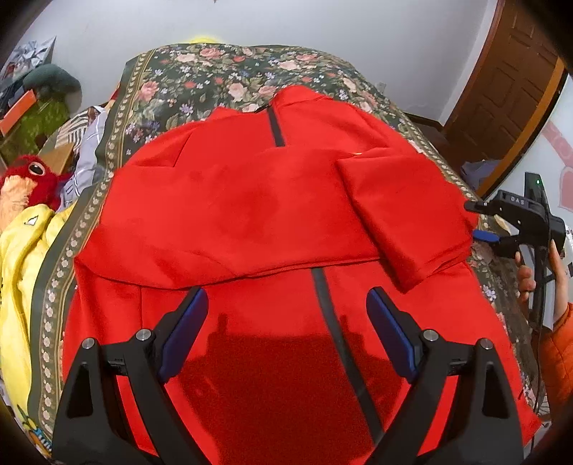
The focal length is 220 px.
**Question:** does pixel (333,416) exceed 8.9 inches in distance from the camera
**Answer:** No

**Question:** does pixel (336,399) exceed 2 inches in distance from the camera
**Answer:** Yes

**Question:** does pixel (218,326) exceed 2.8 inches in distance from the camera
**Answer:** Yes

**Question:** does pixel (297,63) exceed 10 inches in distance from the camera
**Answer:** Yes

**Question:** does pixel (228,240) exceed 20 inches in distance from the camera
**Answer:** No

